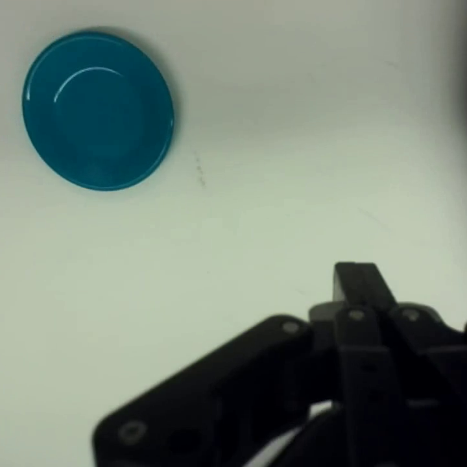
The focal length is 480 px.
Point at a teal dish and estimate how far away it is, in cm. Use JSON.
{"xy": [98, 111], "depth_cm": 31.0}
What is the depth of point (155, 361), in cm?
36.2
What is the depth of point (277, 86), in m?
0.309
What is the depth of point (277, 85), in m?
0.309
